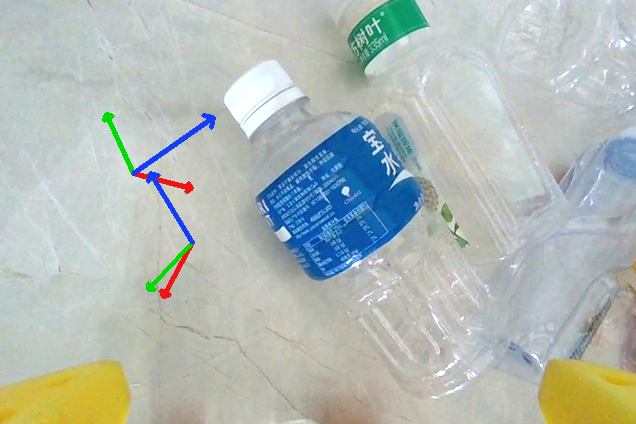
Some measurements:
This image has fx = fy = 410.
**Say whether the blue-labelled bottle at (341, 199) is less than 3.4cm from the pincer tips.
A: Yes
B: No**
B

